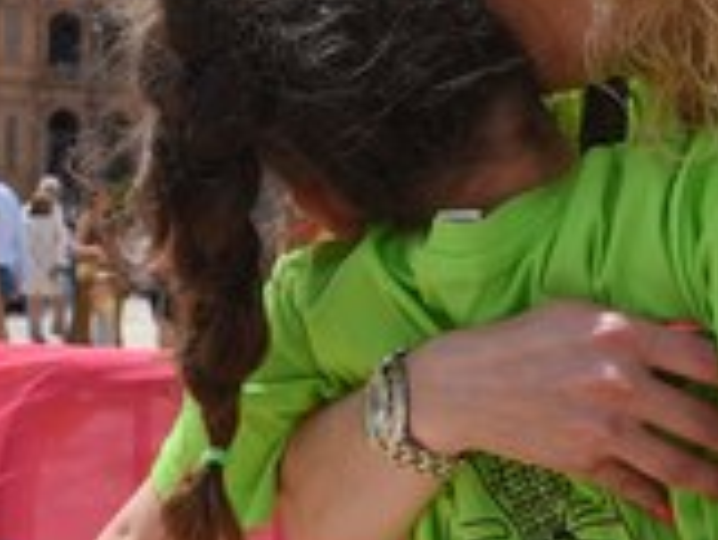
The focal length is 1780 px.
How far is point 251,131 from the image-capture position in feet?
4.35

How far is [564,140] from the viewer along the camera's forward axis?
135 centimetres

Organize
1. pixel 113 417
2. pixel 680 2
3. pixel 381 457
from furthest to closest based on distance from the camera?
pixel 113 417, pixel 381 457, pixel 680 2

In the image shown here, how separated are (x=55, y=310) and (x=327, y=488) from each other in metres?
18.0

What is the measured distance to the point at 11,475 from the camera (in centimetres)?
271

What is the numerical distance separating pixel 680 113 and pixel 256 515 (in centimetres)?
52

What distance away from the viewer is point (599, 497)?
1.28 m

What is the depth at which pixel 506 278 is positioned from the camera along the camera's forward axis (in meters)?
1.31

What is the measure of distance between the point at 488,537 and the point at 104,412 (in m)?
1.28

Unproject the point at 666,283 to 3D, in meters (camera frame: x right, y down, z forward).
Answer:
(0.21, 0.01, 1.21)

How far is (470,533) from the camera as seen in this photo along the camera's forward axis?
4.48 ft

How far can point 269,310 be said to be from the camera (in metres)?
1.45

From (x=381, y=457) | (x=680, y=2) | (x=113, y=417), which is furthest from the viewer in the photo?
(x=113, y=417)

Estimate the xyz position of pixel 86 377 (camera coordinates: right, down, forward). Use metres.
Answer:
(-0.39, 0.15, 2.58)

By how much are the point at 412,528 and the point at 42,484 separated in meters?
1.31

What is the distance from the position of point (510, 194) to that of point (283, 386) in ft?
0.83

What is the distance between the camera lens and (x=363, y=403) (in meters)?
1.37

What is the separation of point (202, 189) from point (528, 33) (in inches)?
10.7

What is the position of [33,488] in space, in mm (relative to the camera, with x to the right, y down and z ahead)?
(-483, 323, 2665)

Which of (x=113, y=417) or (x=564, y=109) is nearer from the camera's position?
(x=564, y=109)

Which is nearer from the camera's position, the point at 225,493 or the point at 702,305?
the point at 702,305

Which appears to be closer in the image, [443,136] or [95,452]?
[443,136]

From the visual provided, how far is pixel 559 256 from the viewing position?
50.2 inches
